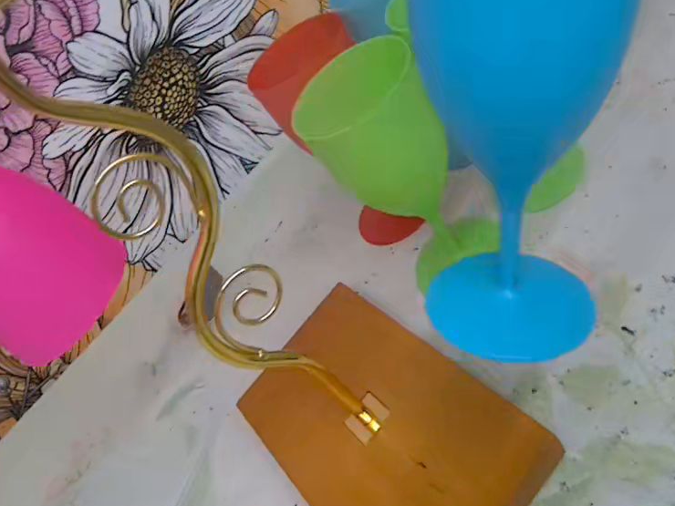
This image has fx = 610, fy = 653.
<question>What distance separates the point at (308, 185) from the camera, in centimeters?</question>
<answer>Close to 64.6 centimeters.</answer>
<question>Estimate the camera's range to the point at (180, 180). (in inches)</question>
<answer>About 28.1 inches.</answer>
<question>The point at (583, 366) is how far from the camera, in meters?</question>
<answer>Maybe 0.365 meters.</answer>
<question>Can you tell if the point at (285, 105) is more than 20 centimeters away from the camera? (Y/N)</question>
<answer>Y</answer>
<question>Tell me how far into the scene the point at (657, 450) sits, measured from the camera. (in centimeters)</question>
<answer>Roughly 31.8 centimeters from the viewpoint.</answer>
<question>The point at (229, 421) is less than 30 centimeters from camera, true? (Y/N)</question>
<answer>N</answer>
